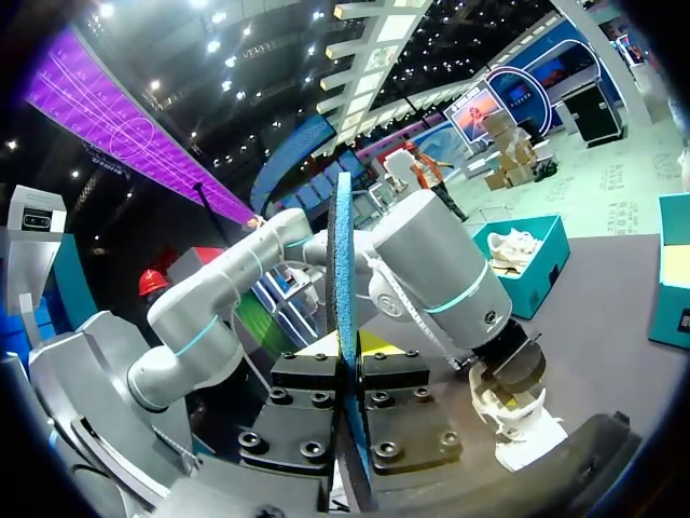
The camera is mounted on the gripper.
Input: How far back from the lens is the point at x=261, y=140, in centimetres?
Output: 675.8 centimetres
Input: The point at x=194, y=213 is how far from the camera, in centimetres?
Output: 633.8 centimetres
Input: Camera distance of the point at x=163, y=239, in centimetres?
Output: 513.0 centimetres
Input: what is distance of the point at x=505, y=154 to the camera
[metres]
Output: 3.279 metres
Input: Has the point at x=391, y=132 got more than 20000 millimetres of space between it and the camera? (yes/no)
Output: no
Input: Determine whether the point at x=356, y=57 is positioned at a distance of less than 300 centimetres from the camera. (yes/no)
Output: no
